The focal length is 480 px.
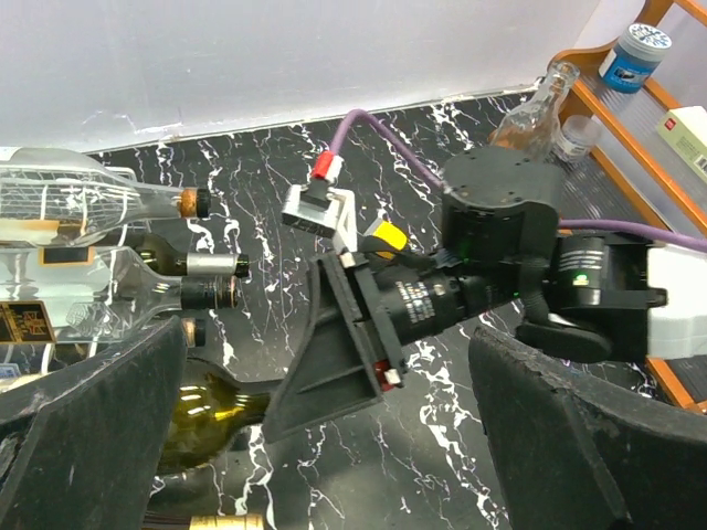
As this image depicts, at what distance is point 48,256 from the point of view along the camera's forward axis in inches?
14.65

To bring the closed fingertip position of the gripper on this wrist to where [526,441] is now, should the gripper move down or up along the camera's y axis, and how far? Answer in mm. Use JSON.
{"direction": "down", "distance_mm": 20}

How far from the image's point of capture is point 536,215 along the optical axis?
0.28 metres

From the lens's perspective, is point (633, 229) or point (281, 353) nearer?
point (633, 229)

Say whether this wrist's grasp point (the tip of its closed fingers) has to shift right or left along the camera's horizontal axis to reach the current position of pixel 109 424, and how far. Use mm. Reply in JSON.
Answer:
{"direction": "left", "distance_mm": 42}

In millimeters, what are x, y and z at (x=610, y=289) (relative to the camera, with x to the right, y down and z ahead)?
(158, 15, 299)

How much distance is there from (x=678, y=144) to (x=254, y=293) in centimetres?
57.1

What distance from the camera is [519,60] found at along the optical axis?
91.5 cm

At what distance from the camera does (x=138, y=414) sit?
11.1 centimetres

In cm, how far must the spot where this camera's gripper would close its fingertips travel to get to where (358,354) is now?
16.4

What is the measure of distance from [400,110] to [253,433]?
0.60m

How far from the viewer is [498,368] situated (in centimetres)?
12.3

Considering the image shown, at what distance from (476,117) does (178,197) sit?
2.014 ft

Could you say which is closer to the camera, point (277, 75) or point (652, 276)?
point (652, 276)

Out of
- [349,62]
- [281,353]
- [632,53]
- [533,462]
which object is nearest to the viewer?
[533,462]

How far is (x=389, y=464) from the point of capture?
0.49m

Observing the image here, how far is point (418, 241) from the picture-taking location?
2.223ft

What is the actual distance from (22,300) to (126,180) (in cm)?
15.2

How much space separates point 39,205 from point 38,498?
462 millimetres

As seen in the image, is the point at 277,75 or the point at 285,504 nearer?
the point at 285,504

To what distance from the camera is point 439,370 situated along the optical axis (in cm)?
56.7

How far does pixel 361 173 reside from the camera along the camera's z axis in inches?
28.94

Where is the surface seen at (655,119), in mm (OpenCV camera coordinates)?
(417, -201, 674)

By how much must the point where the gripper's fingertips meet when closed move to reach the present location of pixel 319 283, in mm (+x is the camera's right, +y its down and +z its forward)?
(-13, -7, 159)

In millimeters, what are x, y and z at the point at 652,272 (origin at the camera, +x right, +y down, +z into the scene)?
(181, 4, 296)

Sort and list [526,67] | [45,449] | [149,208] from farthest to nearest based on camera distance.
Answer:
[526,67], [149,208], [45,449]

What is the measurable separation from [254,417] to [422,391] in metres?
0.27
